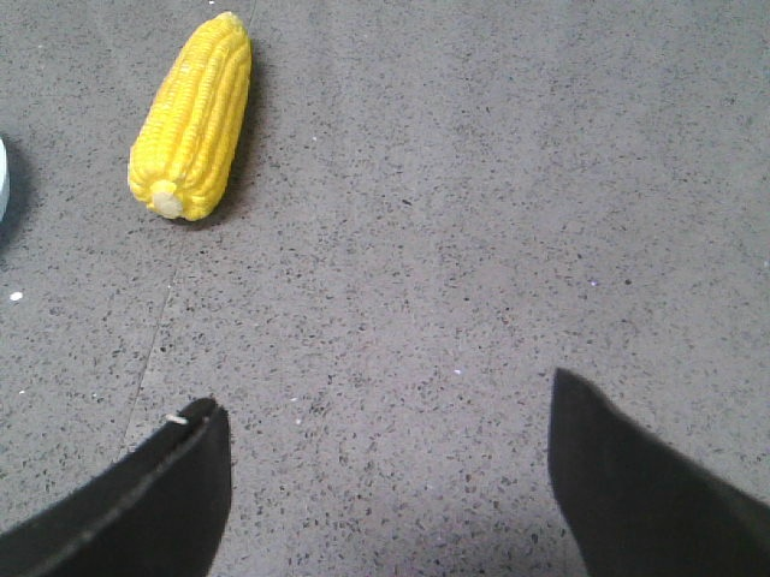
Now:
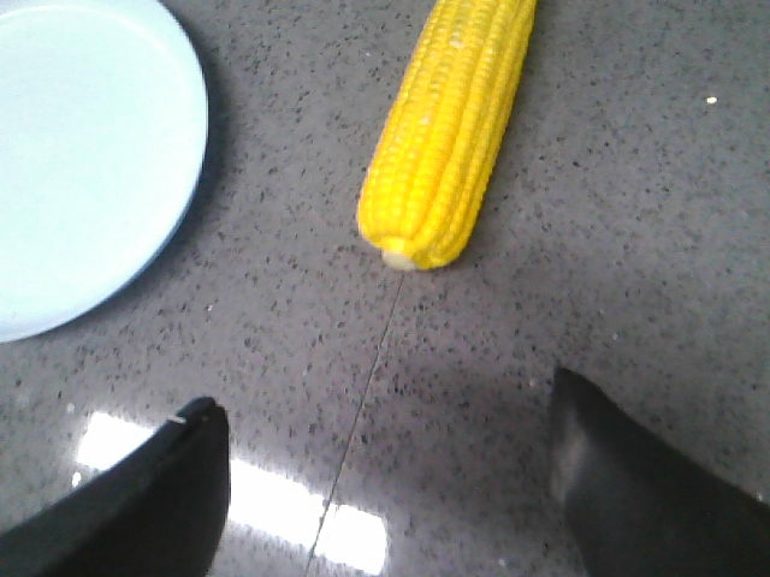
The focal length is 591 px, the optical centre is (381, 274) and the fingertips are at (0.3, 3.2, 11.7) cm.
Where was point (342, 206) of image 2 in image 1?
[128, 206]
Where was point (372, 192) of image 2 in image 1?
[140, 155]
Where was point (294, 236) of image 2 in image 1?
[89, 233]
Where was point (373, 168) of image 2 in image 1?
[139, 143]
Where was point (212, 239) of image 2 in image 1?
[18, 251]
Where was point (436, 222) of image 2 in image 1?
[195, 171]
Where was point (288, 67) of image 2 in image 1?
[79, 139]
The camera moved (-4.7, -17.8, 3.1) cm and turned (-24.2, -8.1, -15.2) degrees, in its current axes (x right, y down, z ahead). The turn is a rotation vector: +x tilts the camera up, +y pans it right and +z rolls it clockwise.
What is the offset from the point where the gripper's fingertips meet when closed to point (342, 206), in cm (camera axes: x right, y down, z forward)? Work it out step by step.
Same point in image 1: (128, 206)
Lens distortion: small
Corrected for the turn = (128, 206) rotated by (24.2, 8.1, 15.2) degrees = (252, -130)
Disparity in y = -130 - 206 = -336 px
Pixels from centre = -130 - 274 = -404 px
Depth = (focal length * move down - pixels from centre * move ahead) / disparity = (591 * (-17.8) - (-404) * 3.1) / (-336) = (-10519.8 - (-1252.4)) / (-336) = -9267.4 / (-336) = 27.6 cm
Right of the camera = (x - centre x) * depth / focal length = (342 - 381) * 27.6 / 591 = -1.8 cm
Down from the camera = (y - centre y) * depth / focal length = (206 - 274) * 27.6 / 591 = -3.2 cm
From the fingertips = (right, down, depth) - fingertips = (-1.8, -3.2, 27.6) - (0.3, 3.2, 11.7) = (-2.1, -6.4, 15.9) cm
Would closing now pinch that exact spot? no
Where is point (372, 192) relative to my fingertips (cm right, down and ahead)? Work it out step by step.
Same point in image 1: (140, 155)
Lens distortion: small
Corrected for the turn = (140, 155) rotated by (24.2, 8.1, 15.2) degrees = (274, -197)
Disparity in y = -197 - 192 = -389 px
Pixels from centre = -197 - 274 = -471 px
Depth = (focal length * move down - pixels from centre * move ahead) / disparity = (591 * (-17.8) - (-471) * 3.1) / (-389) = (-10519.8 - (-1460.1)) / (-389) = -9059.7 / (-389) = 23.3 cm
Right of the camera = (x - centre x) * depth / focal length = (372 - 381) * 23.3 / 591 = -0.4 cm
Down from the camera = (y - centre y) * depth / focal length = (192 - 274) * 23.3 / 591 = -3.2 cm
From the fingertips = (right, down, depth) - fingertips = (-0.4, -3.2, 23.3) - (0.3, 3.2, 11.7) = (-0.7, -6.4, 11.6) cm
Would closing now pinch that exact spot? no
